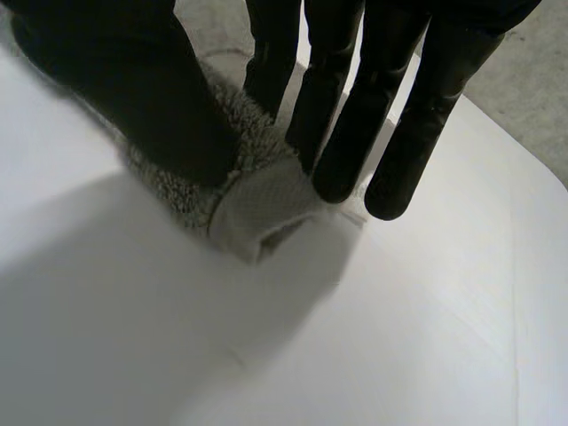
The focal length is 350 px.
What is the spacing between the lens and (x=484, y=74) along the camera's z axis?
585mm

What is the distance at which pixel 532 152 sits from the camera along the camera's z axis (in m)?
0.596

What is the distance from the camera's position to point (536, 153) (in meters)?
0.595

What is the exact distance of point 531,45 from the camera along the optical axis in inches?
21.23

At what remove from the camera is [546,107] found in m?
0.562

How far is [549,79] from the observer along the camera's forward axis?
0.546m
